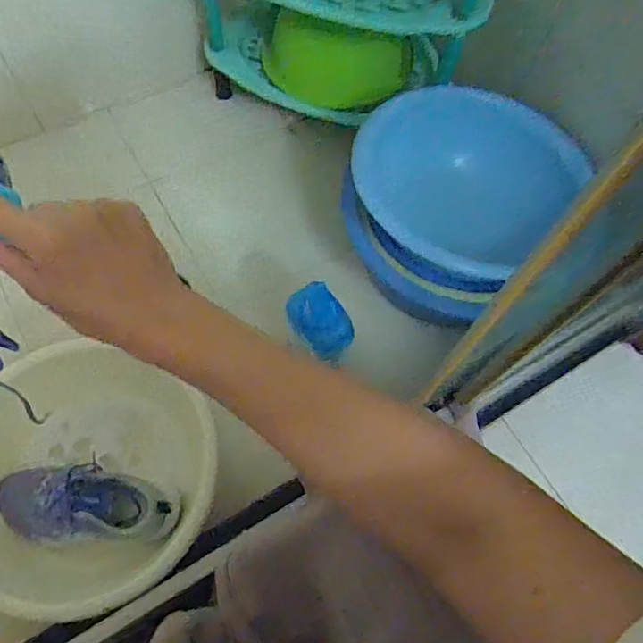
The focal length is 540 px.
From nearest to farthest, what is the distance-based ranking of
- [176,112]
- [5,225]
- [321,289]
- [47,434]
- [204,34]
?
[5,225]
[321,289]
[47,434]
[204,34]
[176,112]

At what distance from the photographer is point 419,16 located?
2.736 ft

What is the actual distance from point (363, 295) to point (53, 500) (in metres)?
0.581

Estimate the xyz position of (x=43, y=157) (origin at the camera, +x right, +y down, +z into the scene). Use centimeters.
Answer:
(-53.2, -31.3, 103.5)

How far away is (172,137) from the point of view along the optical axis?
1178 millimetres

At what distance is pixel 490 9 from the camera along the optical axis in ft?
2.563

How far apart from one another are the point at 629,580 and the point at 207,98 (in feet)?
3.715

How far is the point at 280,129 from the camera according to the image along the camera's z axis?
1068 millimetres

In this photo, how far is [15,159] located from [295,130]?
53.4 cm

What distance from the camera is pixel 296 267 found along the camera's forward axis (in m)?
1.040

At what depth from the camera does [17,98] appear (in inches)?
38.23

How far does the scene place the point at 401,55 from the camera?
3.283ft

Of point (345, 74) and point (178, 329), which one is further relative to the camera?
point (345, 74)

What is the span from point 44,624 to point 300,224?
73.3 centimetres

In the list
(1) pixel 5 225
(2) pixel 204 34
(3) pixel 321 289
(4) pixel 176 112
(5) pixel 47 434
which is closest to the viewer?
(1) pixel 5 225

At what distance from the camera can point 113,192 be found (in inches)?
41.30

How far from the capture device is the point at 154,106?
114.4cm

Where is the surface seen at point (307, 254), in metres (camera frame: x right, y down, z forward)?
(-0.026, -0.127, 1.034)

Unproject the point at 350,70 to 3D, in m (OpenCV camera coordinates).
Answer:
(0.057, -0.489, 1.057)

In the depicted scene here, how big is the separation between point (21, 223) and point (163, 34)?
3.038ft

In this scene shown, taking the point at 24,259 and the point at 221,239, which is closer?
the point at 24,259

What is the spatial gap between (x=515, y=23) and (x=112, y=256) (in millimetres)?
690

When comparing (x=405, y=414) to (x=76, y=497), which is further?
(x=76, y=497)
